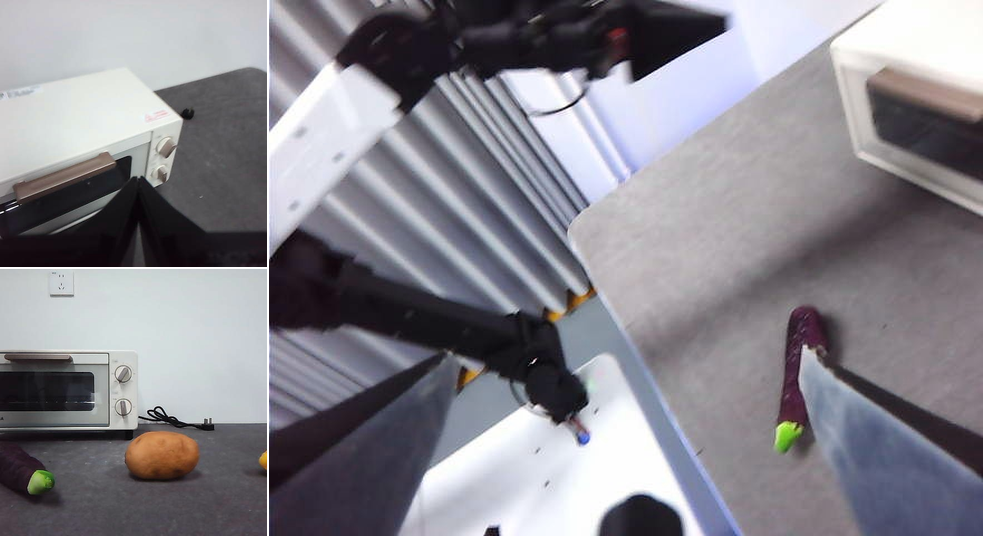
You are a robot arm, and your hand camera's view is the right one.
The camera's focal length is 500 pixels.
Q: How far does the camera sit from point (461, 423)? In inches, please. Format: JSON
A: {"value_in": 74.4}
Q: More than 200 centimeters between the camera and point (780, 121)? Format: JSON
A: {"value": false}
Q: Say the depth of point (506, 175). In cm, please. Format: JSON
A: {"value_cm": 158.2}
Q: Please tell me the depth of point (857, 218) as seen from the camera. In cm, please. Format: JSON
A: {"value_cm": 66.4}
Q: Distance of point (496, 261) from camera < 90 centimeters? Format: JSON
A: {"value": false}
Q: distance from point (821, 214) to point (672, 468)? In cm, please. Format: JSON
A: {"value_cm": 39.2}
